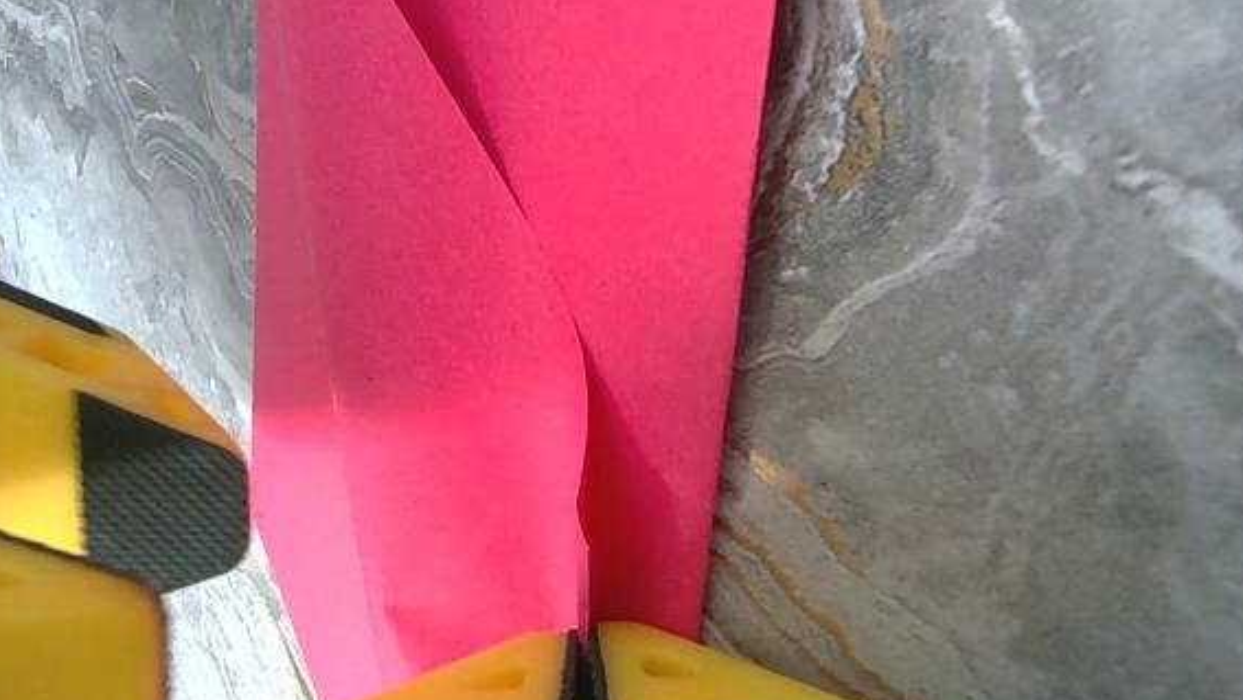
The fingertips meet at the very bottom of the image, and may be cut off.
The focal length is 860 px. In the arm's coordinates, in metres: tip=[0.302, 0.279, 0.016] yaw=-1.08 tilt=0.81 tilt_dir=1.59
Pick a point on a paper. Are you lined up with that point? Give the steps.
Paper: at (514, 66)
Spot straight below the gripper: (613, 653)
Gap right in the image ≈ -0.007 m
Gap up in the image ≈ 0.065 m
Image right, in the arm's axes = (cos(yaw), sin(yaw)) = (cos(-1.08), sin(-1.08)) = (0.471, -0.882)
Image up, in the arm's axes = (-sin(yaw), cos(yaw)) = (0.882, 0.471)
Move = gap right × image right + gap up × image up = -0.007 × (0.471, -0.882) + 0.065 × (0.882, 0.471) = (0.054, 0.037) m
New position = tip + move = (0.302, 0.279) + (0.054, 0.037) = (0.356, 0.316) m
Length of the move = √(0.054² + 0.037²) = 0.065 m
Lined up (within 0.02 m)? 0.065 ≥ 0.02, so no
